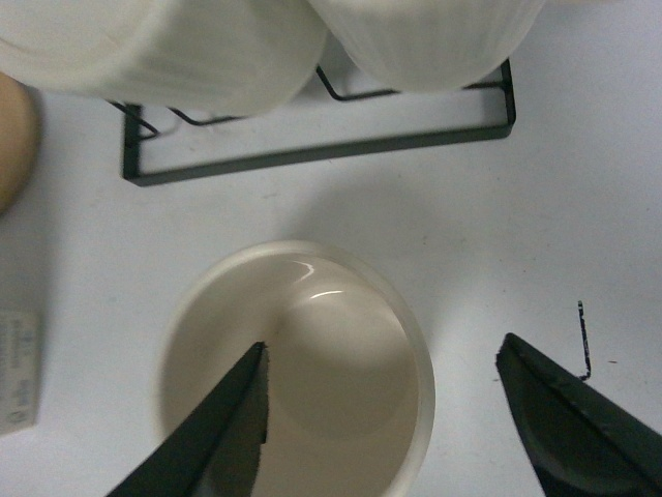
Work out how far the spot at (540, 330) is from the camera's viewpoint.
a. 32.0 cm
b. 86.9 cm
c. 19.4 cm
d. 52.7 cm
c.
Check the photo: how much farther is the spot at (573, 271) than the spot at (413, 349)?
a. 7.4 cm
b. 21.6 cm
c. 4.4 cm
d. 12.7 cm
a.
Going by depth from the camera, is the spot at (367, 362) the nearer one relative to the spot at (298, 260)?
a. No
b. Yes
a.
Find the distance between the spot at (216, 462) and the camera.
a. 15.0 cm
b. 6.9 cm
b.
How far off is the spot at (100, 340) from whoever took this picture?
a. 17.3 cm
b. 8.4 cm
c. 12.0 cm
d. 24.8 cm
d.
